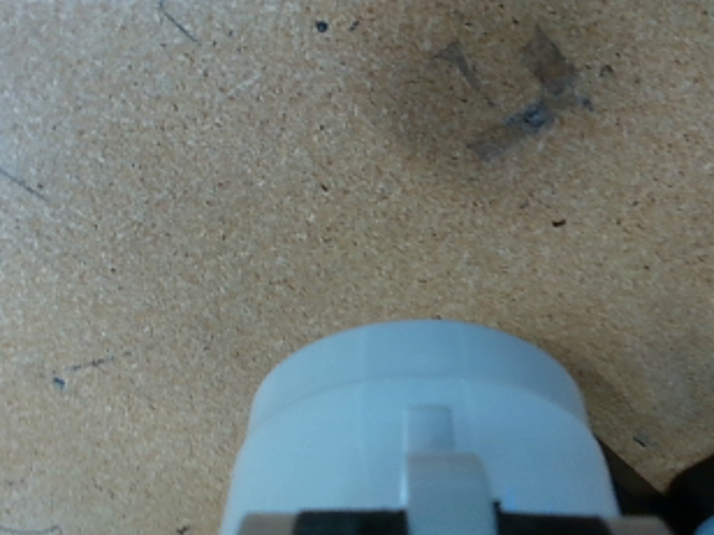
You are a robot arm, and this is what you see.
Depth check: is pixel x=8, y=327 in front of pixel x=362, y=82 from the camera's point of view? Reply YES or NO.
NO.
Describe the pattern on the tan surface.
Fine speckles with dark scuffs
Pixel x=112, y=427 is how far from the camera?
0.335 m.
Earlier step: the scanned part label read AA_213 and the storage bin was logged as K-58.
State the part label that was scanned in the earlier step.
AA_213
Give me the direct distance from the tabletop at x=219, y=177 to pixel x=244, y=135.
0.020 m.
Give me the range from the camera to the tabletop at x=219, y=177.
0.260 m.
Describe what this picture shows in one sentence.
A rounded, translucent white object with a pale tab in front of it is seen from above a speckled tan board surface that has dark scuffs and marks.
